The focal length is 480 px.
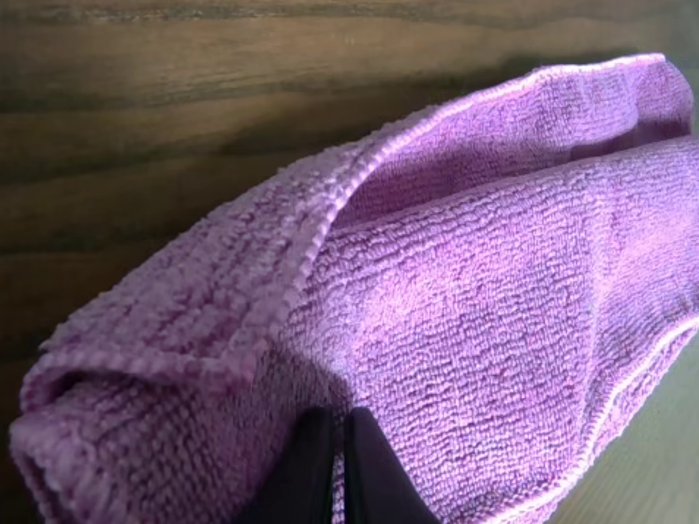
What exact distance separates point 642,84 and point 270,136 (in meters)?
0.178

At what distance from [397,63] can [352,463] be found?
0.097 meters

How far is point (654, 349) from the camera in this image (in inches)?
6.64

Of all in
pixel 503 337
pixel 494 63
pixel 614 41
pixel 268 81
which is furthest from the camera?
pixel 614 41

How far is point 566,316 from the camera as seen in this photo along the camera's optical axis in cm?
13.3

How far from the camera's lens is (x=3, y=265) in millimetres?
68

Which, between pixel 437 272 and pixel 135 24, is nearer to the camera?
pixel 135 24

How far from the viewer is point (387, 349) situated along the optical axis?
0.101 metres

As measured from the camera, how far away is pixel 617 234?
152 millimetres

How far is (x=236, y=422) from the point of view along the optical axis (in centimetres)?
7.6

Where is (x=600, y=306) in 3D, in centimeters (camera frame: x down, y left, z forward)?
(1.4, -7.8, 15.0)

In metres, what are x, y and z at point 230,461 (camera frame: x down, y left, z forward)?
(0.032, 0.019, 0.074)

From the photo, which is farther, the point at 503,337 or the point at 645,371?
the point at 645,371

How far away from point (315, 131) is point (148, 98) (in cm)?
3.6

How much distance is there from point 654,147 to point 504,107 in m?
0.070

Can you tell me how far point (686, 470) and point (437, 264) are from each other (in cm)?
23.2

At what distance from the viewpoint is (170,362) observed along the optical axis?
6.3 cm

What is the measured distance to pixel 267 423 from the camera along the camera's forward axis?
0.081m

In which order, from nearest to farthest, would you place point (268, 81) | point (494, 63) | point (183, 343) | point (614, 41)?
point (183, 343) → point (268, 81) → point (494, 63) → point (614, 41)

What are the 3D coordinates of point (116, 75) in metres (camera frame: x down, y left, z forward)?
(-0.032, 0.040, 0.079)

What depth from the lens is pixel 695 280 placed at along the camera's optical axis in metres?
0.193

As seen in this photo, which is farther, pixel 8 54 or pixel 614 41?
pixel 614 41
